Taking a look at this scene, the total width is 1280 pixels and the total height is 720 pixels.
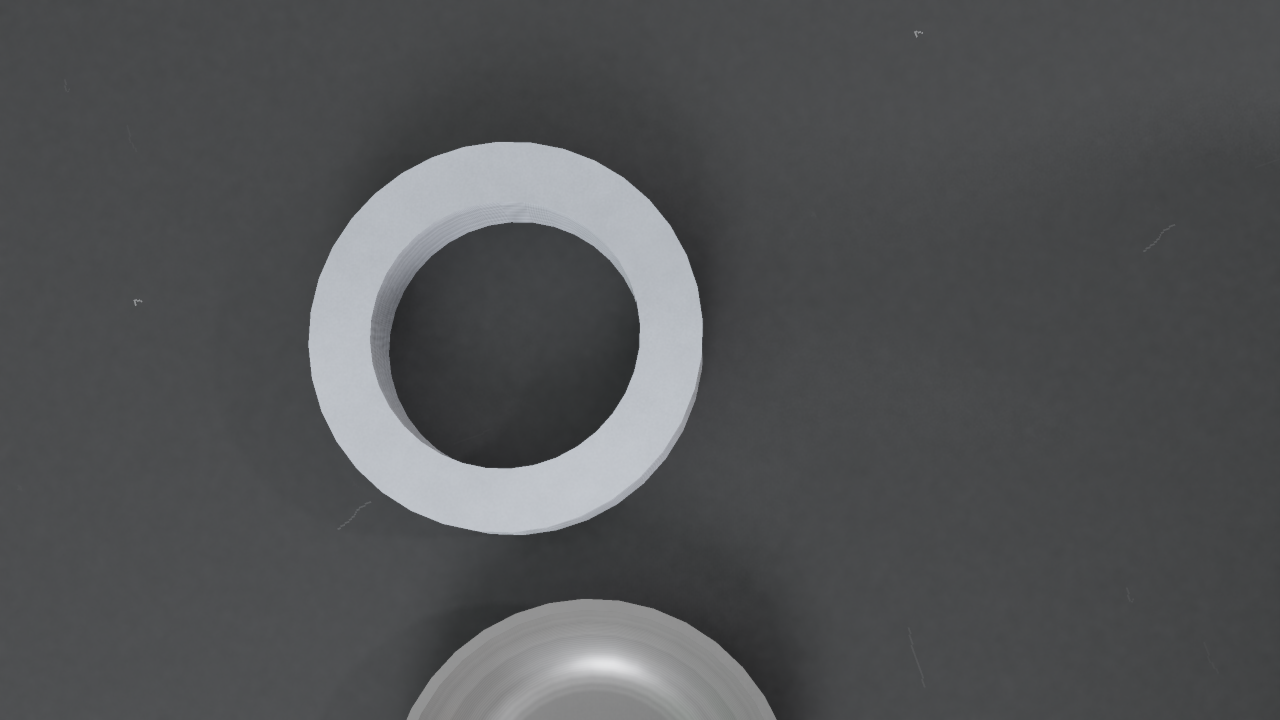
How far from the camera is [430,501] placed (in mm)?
391

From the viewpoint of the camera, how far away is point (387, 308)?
414 millimetres

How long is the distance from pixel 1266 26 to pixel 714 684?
0.254 meters

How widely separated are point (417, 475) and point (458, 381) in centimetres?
3.9

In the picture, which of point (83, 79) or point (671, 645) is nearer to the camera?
point (671, 645)

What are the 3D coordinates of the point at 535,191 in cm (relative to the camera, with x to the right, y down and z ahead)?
(-3.0, -4.8, 40.3)

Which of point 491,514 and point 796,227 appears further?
point 796,227

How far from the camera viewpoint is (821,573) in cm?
40.6

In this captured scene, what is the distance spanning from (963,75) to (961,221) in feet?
0.148

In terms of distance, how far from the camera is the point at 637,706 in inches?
15.71

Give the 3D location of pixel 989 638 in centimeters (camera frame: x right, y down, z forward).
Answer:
(9.9, 7.9, 40.1)

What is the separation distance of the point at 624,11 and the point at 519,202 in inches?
2.97

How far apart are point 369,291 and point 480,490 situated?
6.5cm

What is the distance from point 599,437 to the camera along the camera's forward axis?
39.1 cm

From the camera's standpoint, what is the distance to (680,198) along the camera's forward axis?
1.395 feet

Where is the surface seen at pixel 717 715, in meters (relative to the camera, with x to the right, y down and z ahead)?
(0.021, 0.098, 0.393)

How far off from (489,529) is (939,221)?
6.29 inches

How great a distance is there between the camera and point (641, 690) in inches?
15.71

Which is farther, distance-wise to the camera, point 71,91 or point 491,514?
point 71,91

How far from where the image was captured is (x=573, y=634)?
1.294 feet

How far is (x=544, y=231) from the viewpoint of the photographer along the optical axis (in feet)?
1.396
